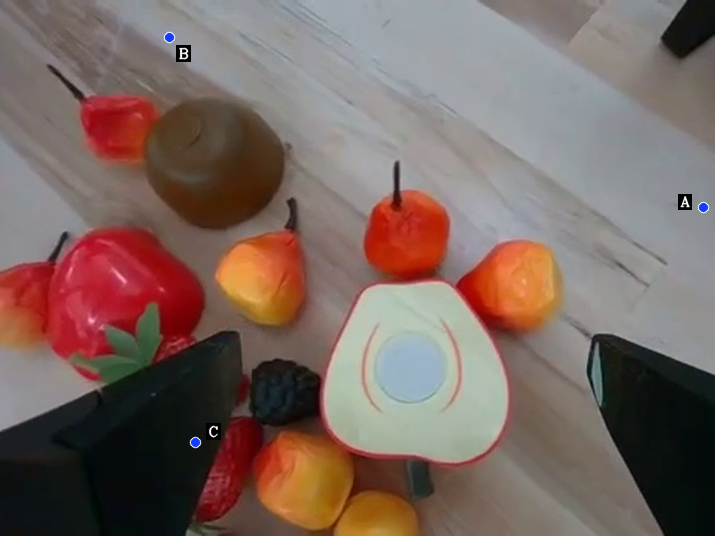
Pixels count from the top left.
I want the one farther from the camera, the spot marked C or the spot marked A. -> The spot marked A.
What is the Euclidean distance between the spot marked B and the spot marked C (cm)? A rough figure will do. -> 20cm.
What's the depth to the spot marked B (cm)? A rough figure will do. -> 22cm.
